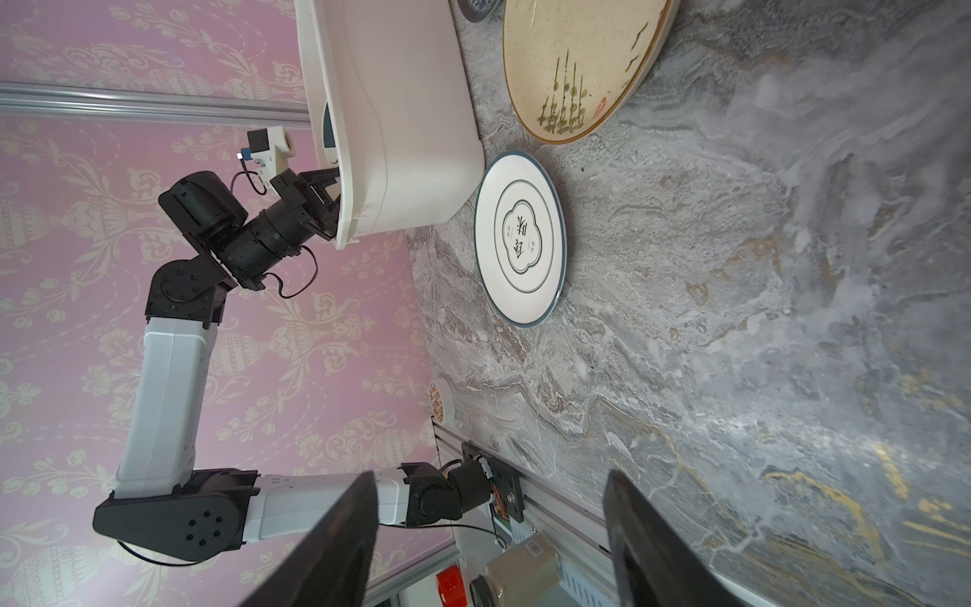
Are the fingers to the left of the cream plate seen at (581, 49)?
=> Yes
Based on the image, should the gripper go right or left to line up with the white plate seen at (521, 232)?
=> right
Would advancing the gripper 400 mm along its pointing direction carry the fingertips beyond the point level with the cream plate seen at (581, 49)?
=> Yes
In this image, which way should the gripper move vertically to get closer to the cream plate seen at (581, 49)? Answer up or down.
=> up
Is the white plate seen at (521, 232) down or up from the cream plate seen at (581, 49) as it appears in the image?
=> down
